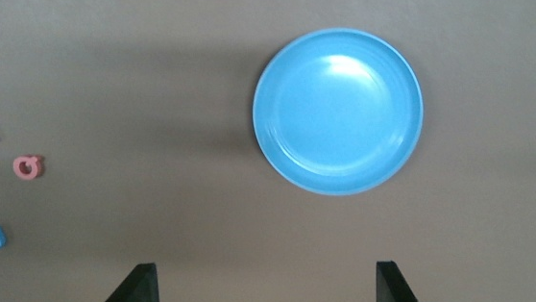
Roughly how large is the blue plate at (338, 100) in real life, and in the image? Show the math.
Real size ≈ 19.6 cm
Edge pixels: (253, 122), (422, 101)
Size in the image = √((422 − 253)² + (122 − 101)²) = 170 px
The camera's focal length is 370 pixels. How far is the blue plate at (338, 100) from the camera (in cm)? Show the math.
Distance from the camera = focal length × real size / size in the image = 370 × 19.6 / 170 = 42.7 cm
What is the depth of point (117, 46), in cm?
44.8
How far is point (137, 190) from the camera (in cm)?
49.3
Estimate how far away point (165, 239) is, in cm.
50.9
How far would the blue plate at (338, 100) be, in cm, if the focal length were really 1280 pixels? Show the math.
Distance from the camera = focal length × real size / size in the image = 1280 × 19.6 / 170 = 147.6 cm
